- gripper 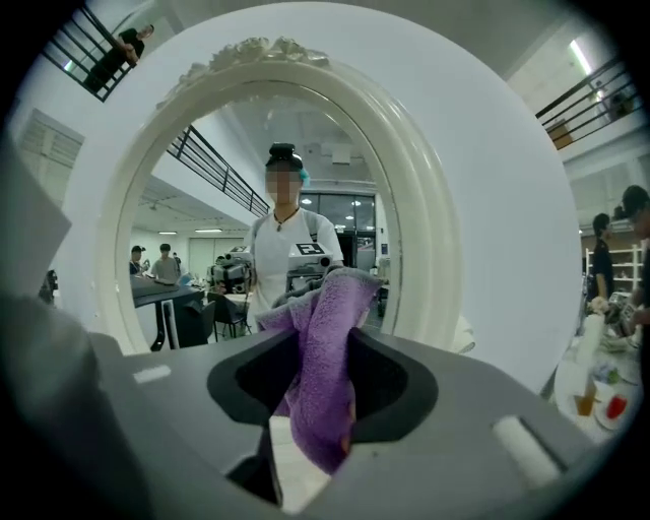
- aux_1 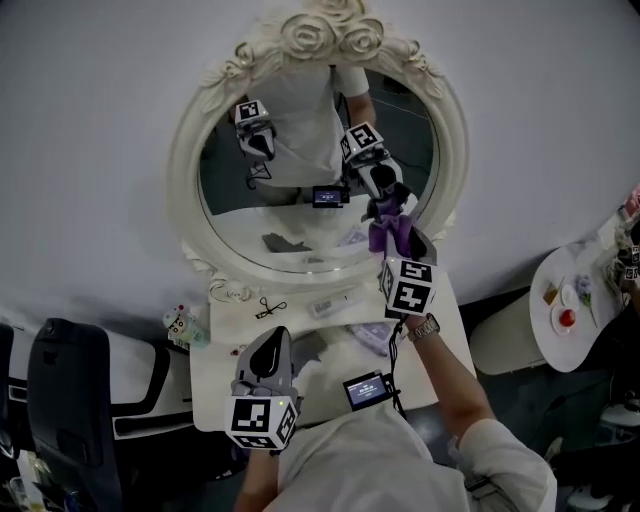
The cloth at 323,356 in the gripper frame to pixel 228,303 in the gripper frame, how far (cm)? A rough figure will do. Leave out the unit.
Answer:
218
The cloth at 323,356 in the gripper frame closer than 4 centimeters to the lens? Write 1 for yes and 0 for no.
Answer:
0
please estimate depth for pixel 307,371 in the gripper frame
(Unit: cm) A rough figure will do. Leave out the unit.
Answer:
9
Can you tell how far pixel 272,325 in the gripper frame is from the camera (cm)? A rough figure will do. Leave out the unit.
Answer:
10
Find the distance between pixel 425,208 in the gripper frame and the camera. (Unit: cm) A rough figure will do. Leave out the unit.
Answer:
12
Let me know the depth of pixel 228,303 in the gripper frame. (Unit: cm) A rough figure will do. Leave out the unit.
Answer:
178
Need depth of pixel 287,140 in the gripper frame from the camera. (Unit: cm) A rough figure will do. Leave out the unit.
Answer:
390
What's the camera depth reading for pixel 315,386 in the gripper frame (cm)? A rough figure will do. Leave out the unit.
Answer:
9
